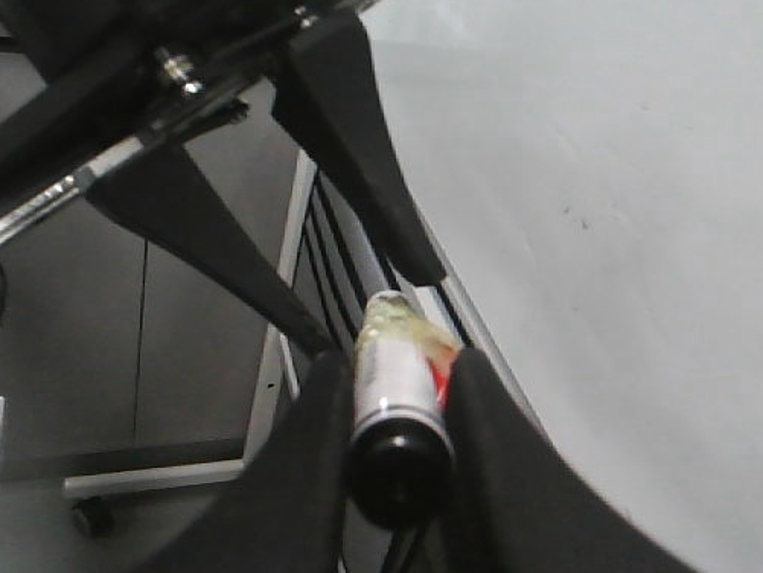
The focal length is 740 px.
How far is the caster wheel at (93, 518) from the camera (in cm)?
114.7
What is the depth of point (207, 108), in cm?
19.0
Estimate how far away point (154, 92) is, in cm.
17.8
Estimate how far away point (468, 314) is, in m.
0.51
